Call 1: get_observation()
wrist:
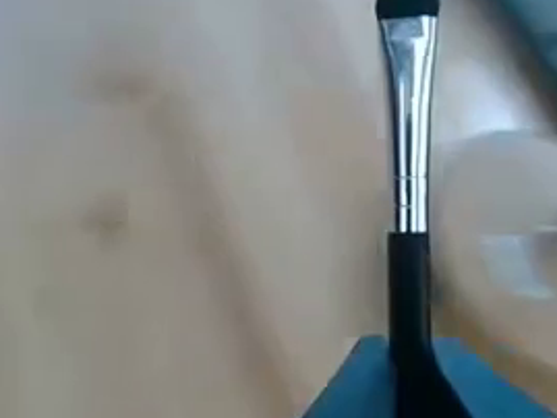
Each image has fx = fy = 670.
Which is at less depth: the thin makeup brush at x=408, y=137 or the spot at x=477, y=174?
The thin makeup brush at x=408, y=137 is closest.
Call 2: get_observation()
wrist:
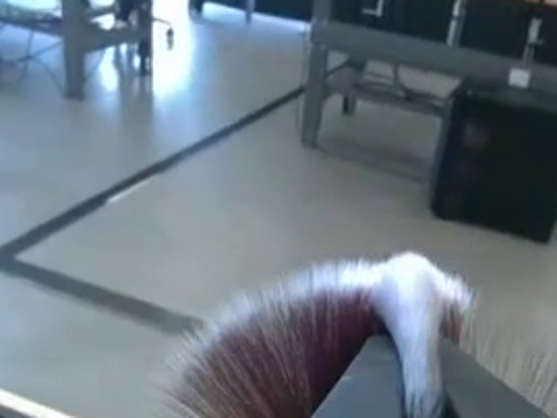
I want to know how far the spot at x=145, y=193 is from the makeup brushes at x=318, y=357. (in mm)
Roughly 2440 mm in a straight line.
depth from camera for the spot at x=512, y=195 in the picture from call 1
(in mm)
I'd say 295 mm.
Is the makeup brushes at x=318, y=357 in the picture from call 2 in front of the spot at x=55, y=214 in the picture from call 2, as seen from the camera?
Yes
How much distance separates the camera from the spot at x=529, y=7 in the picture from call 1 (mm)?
It's about 429 mm away.
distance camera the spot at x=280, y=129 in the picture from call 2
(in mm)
Close to 3211 mm.
